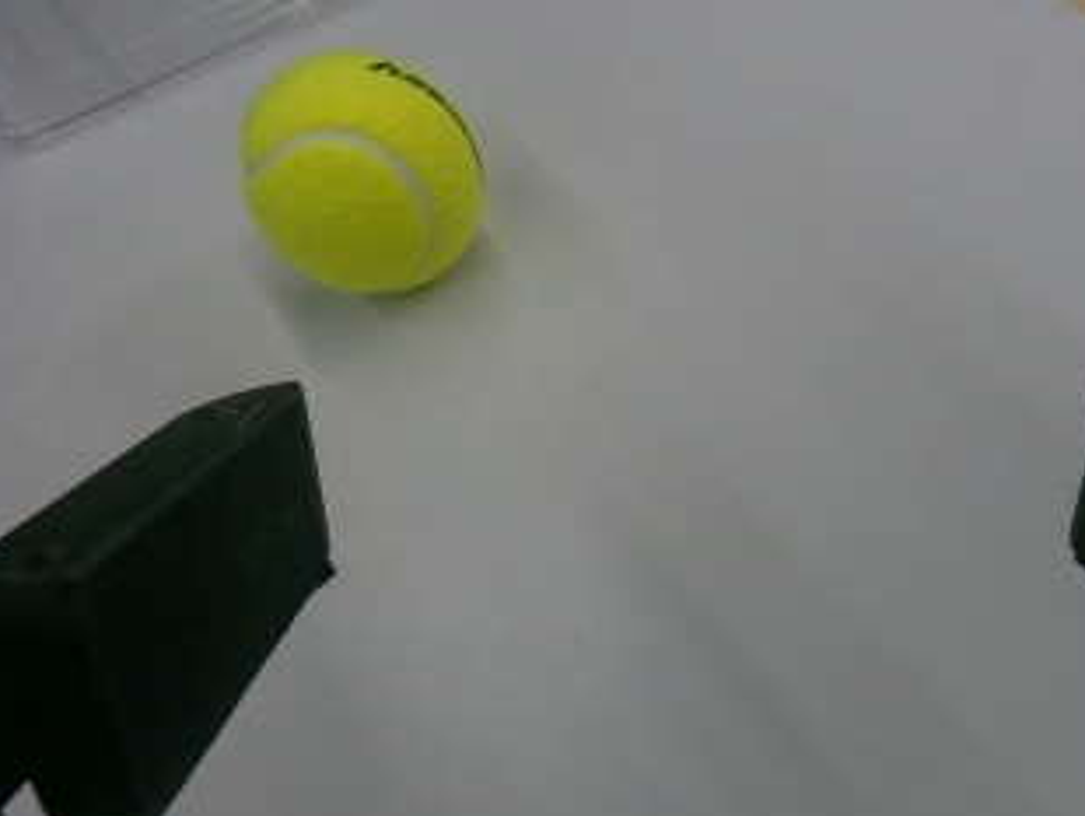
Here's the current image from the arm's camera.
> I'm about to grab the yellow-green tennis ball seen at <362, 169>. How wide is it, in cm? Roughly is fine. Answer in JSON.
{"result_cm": 6}
